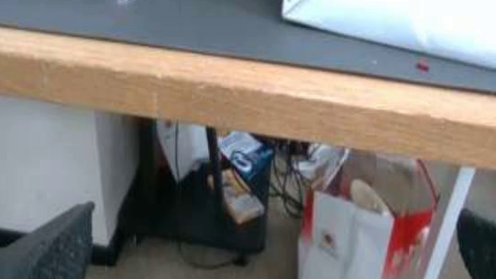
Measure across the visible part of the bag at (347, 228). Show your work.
True span: about 29.9 cm
Opposite edges: (305, 206), (416, 264)
Apparent span = sqrt((416 - 305)^2 + (264 - 206)^2) = 125 px
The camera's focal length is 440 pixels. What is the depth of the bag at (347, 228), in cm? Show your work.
Depth = focal length * true span / apparent span = 440 * 29.9 / 125 = 105.2 cm
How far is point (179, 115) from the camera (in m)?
0.254
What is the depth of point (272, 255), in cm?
136.2
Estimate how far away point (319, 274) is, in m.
1.164
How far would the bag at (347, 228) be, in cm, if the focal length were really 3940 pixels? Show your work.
Depth = focal length * true span / apparent span = 3940 * 29.9 / 125 = 942.4 cm
